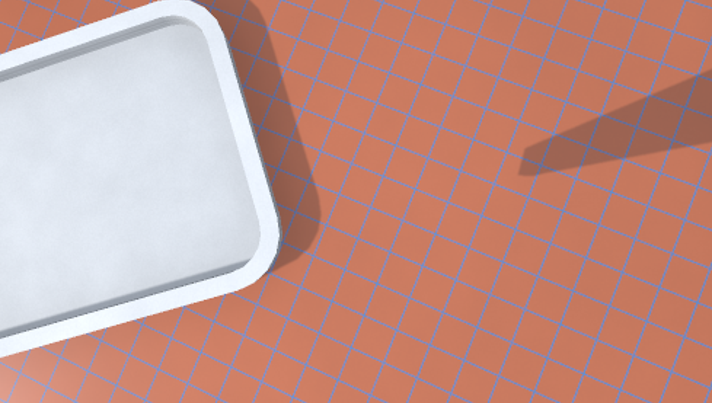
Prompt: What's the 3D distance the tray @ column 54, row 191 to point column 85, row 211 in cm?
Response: 1.6 cm.

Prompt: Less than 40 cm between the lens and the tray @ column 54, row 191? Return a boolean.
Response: True

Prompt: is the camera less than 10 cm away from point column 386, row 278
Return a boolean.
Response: False

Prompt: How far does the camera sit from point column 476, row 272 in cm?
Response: 23.0 cm.

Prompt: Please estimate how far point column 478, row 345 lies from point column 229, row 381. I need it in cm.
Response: 9.5 cm.

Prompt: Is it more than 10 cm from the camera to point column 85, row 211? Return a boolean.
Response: True

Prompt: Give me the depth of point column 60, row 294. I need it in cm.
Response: 21.9 cm.

